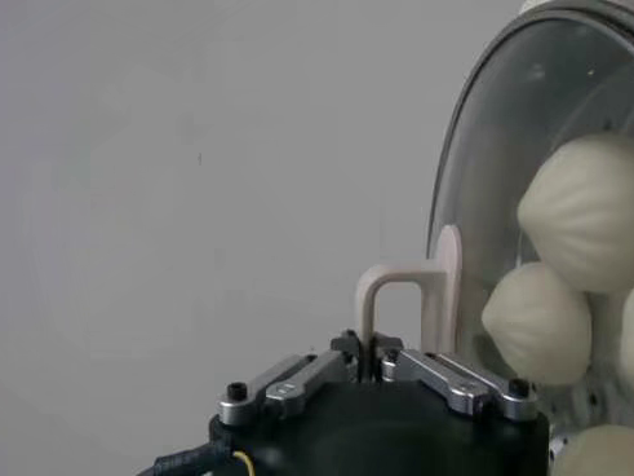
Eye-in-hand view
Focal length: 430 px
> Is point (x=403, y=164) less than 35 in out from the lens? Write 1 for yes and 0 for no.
1
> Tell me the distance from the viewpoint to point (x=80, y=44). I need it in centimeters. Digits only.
53.5
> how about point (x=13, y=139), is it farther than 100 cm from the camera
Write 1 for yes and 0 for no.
0
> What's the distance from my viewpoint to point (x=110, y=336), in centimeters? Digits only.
54.4
